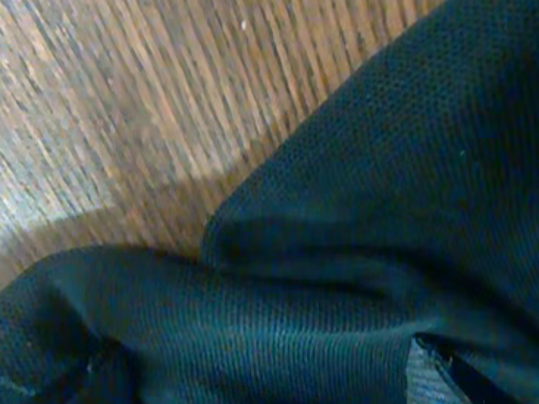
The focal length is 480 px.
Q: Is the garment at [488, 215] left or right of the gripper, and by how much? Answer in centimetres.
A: Right 3.8 centimetres.
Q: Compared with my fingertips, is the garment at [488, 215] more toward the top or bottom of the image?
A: Top.
